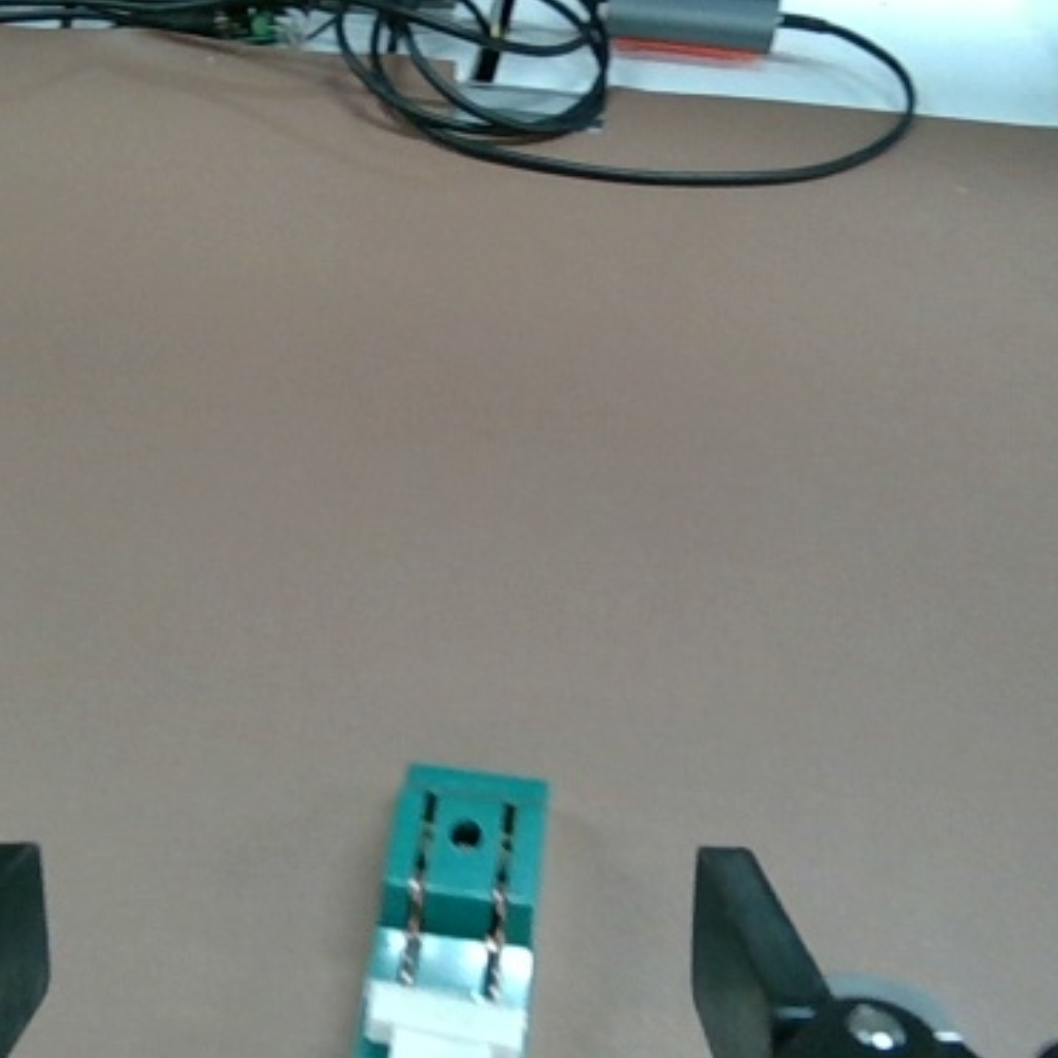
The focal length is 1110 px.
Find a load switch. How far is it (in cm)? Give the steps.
Pixel: (454, 948)
Edge pixels: (367, 969), (532, 987)
Size in the image = sqrt((532 - 367)^2 + (987 - 969)^2) = 166 px
Real size: about 4.3 cm
Depth = focal length * real size / size in the image = 1110 * 4.3 / 166 = 28.8 cm
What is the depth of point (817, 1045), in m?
0.104
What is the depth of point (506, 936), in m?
0.289
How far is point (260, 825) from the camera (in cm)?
34.4
